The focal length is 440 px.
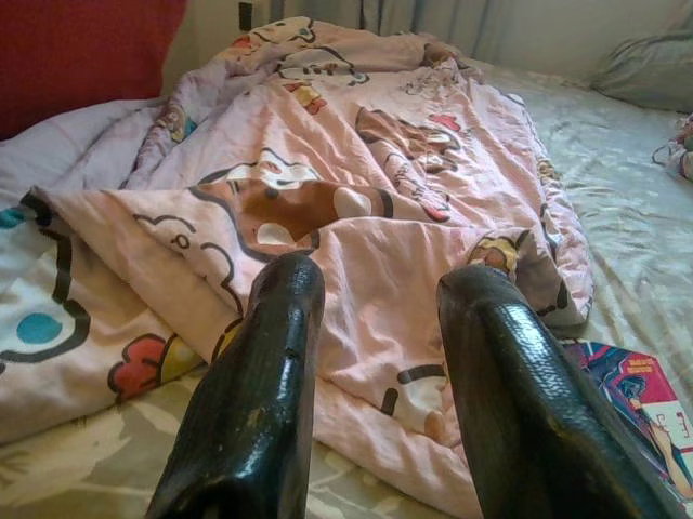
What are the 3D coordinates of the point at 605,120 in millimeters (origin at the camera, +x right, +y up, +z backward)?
(663, 354, -1096)

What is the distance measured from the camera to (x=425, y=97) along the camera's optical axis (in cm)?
93.9

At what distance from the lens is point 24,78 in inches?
17.91

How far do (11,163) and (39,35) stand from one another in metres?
0.152

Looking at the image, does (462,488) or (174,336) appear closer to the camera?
(462,488)

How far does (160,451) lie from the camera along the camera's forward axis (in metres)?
0.288

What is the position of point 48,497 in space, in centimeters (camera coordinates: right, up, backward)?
(-18.4, -14.7, -26.6)

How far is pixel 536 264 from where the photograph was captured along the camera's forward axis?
0.400m

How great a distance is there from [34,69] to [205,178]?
0.665 ft

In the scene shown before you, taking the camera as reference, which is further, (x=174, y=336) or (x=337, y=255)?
(x=337, y=255)

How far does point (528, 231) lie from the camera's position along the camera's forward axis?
385mm

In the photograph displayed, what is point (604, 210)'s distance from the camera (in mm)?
708

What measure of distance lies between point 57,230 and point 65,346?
0.109m

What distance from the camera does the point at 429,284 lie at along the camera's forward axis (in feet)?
1.288

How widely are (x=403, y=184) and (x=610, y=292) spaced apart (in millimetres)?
289

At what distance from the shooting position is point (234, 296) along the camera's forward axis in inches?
13.05

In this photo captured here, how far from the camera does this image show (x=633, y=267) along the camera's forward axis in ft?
1.907

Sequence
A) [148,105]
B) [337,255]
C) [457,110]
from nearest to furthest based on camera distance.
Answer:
[337,255], [148,105], [457,110]

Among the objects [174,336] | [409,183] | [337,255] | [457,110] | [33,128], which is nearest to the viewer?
[174,336]

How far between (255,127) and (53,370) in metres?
0.475

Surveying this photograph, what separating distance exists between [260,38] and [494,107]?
0.584 m

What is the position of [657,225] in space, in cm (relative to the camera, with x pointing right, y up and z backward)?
(50.8, 5.5, -69.9)

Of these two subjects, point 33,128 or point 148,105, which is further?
point 148,105
